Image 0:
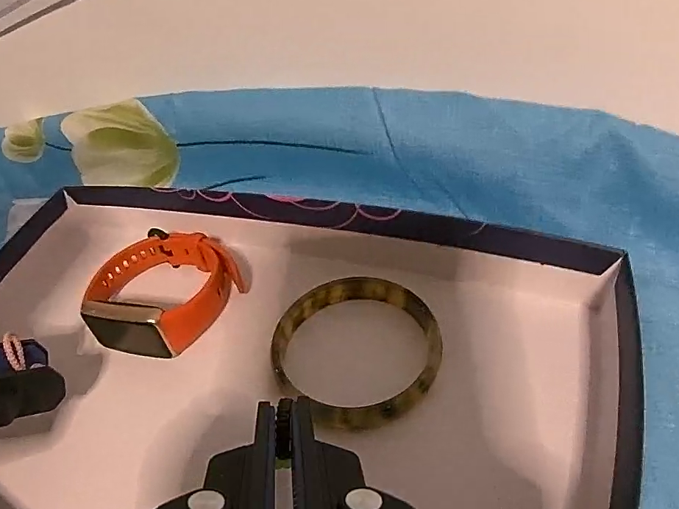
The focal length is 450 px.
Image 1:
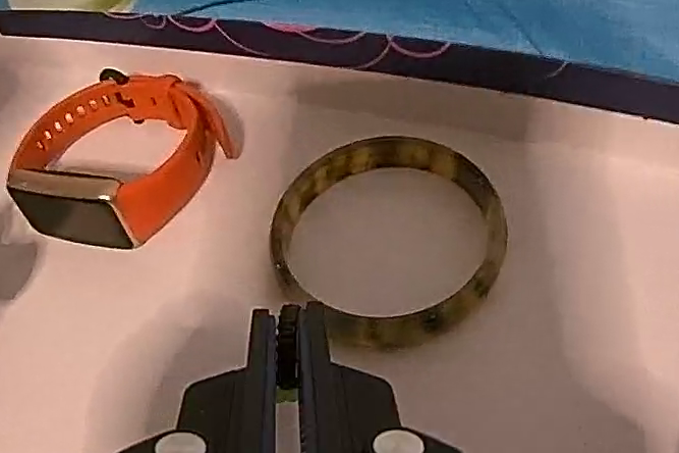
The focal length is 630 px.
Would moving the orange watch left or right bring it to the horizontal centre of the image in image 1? Right.
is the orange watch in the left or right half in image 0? Left.
